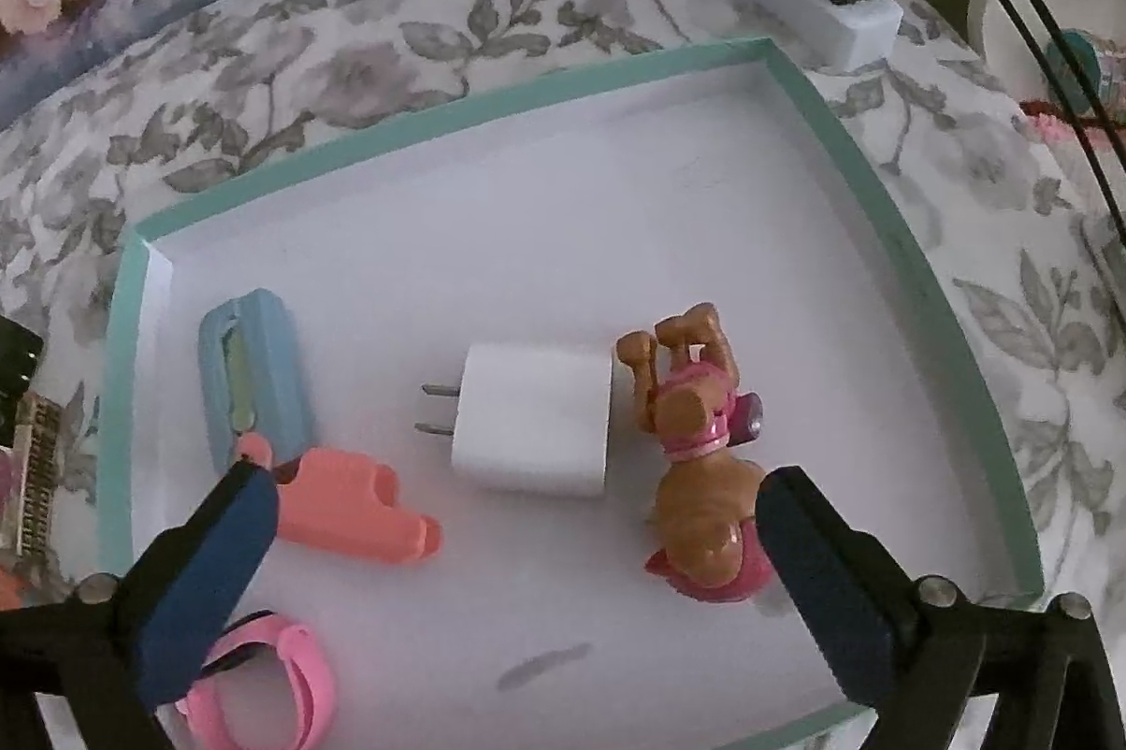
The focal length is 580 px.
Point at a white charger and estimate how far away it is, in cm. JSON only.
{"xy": [538, 435], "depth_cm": 14.8}
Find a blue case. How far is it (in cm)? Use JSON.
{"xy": [255, 379], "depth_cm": 18.2}
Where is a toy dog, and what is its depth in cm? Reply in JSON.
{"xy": [697, 482], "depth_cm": 12.8}
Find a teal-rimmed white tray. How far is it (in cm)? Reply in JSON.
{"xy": [864, 181], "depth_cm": 17.2}
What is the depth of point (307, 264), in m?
0.219
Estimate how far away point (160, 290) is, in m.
0.224
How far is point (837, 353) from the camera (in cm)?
16.8
